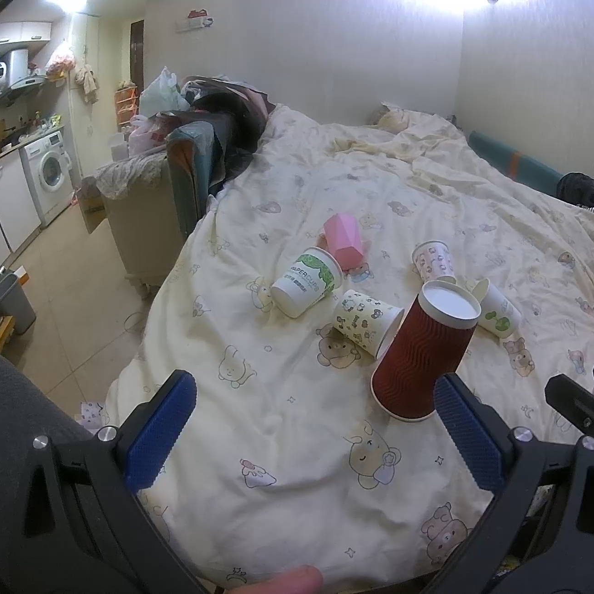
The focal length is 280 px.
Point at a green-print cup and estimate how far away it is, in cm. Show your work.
Location: (311, 279)
Opposite edges: (276, 305), (334, 259)
Span in pixels = √((334 − 276)² + (305 − 259)²) = 74 px
True span ≈ 9.9 cm
Depth = focal length × true span / span in pixels = 280 × 9.9 / 74 = 37.5 cm
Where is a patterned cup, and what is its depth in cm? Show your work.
Location: (364, 318)
Opposite edges: (355, 342), (375, 299)
Span in pixels = √((375 − 355)² + (342 − 299)²) = 47 px
True span ≈ 5.5 cm
Depth = focal length × true span / span in pixels = 280 × 5.5 / 47 = 32.8 cm
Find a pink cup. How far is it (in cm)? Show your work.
Location: (341, 227)
Opposite edges: (327, 244), (360, 238)
Span in pixels = √((360 − 327)² + (244 − 238)²) = 34 px
True span ≈ 5.9 cm
Depth = focal length × true span / span in pixels = 280 × 5.9 / 34 = 48.6 cm
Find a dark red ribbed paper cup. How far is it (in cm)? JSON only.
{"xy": [430, 343], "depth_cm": 22.2}
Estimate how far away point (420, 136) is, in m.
1.229
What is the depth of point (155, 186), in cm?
70.4
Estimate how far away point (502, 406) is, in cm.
27.2
